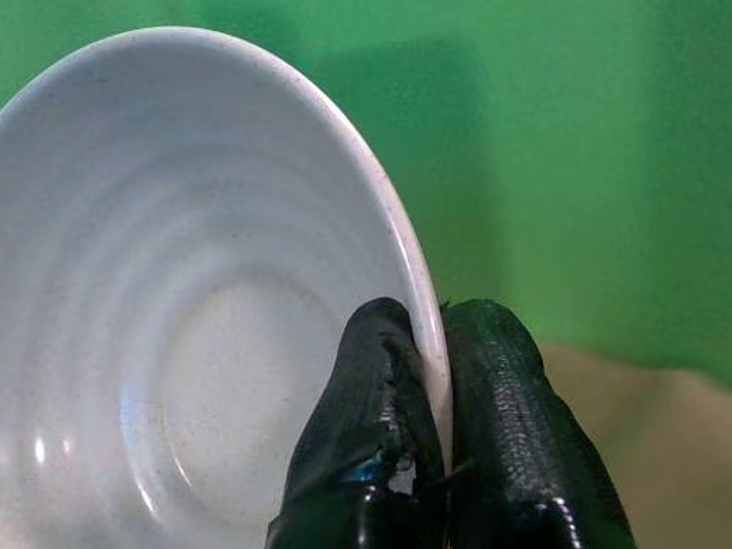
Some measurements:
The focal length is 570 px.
What's the 3D distance the spot at (552, 89) to the spot at (92, 377)? A rough figure will do.
Answer: Approximately 21 cm.
Is the spot at (433, 78) at a shallower depth than the spot at (552, 89)?
Answer: No.
Tell me which of the spot at (92, 377) and the spot at (378, 195) sits nearer to the lens.
Answer: The spot at (378, 195).
What's the distance from my viewpoint to the spot at (614, 67)? A rough figure will do.
Answer: Approximately 23 cm.
Give me the depth of the spot at (310, 237). A rough figure will do.
Answer: Approximately 13 cm.
Check whether the distance from the camera to the spot at (41, 76) exceeds 5.4 cm.
Answer: Yes.
Distance between the spot at (310, 237) and the spot at (378, 195) please
A rough figure will do.
Answer: Approximately 5 cm.
